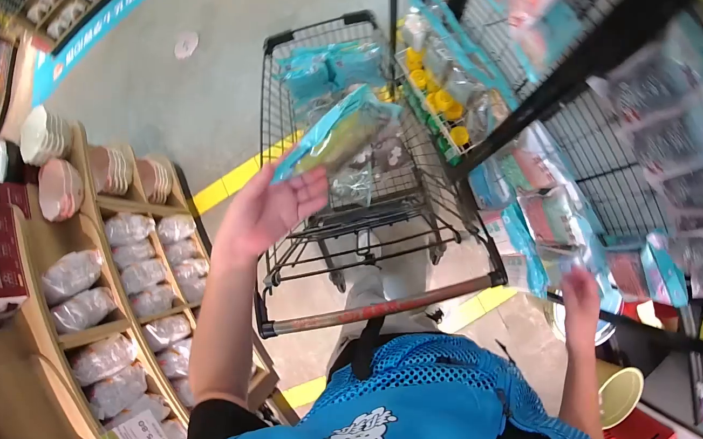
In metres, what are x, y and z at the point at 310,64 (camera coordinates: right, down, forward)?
(-0.123, -0.434, 0.861)

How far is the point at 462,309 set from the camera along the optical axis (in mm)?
1357

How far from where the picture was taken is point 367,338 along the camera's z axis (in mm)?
495

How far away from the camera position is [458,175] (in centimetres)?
128.6

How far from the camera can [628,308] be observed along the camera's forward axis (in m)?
0.948

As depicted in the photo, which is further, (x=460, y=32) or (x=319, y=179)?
(x=460, y=32)

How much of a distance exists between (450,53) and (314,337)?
126.3cm

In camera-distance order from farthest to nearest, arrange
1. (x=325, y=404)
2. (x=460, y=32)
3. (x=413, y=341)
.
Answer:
(x=460, y=32), (x=413, y=341), (x=325, y=404)

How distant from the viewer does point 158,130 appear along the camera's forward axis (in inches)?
68.49

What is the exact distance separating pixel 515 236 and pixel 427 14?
715 millimetres

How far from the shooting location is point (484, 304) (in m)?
1.379

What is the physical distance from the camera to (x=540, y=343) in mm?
1358

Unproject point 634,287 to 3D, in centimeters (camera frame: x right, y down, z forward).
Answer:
(57.3, 16.1, 48.3)

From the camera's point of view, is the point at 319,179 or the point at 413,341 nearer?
the point at 319,179

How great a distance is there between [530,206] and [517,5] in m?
0.627

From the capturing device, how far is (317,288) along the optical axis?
4.814 ft

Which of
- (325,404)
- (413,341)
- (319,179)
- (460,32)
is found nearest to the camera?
(325,404)

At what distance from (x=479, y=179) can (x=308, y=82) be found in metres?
0.652

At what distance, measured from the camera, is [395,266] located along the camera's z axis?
1.409 meters

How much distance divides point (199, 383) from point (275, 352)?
1.190 metres

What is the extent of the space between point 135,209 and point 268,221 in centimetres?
96.5

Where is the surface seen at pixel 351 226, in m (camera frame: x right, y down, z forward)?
(-0.001, 0.018, 0.794)
